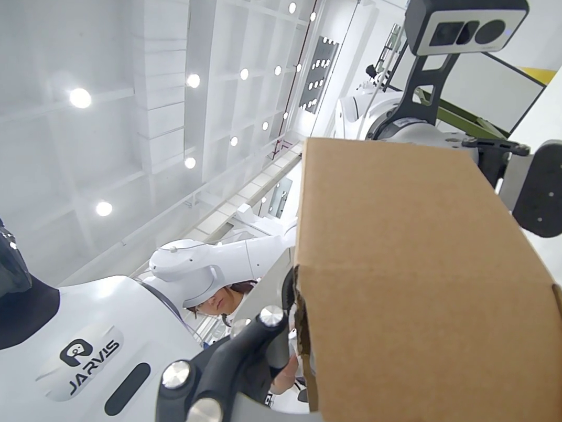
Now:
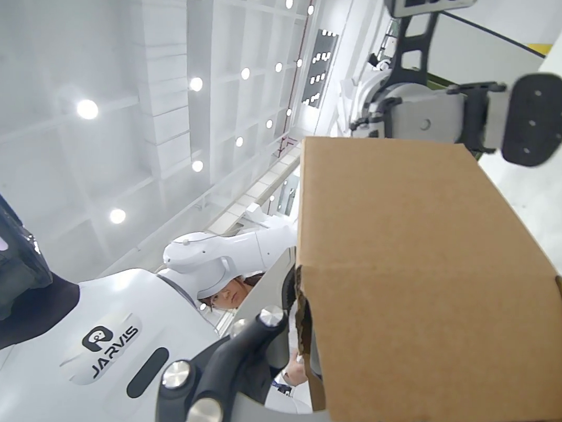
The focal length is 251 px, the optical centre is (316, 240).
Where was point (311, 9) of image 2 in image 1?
[313, 15]
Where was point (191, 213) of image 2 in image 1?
[180, 211]
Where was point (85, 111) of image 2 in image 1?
[78, 99]
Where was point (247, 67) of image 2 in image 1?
[246, 68]
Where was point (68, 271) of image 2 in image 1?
[49, 263]
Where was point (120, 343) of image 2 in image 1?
[100, 358]
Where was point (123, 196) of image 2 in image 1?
[111, 188]
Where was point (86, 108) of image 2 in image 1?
[79, 97]
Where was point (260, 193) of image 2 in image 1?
[252, 194]
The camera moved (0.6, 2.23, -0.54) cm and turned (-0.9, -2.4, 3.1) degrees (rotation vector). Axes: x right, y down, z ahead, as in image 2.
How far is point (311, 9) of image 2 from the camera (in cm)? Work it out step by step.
In image 1: (313, 15)
Lens distortion: too large to triangulate
Estimated depth ≈ 525.5 cm
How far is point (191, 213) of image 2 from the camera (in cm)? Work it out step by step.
In image 1: (180, 211)
Lens distortion: small
Corrected for the turn = (180, 211) rotated by (0.9, 2.4, -3.1) degrees = (192, 215)
Shift in y = 215 - 213 = 2 px, too small to triangulate
Estimated depth ≈ 519.5 cm
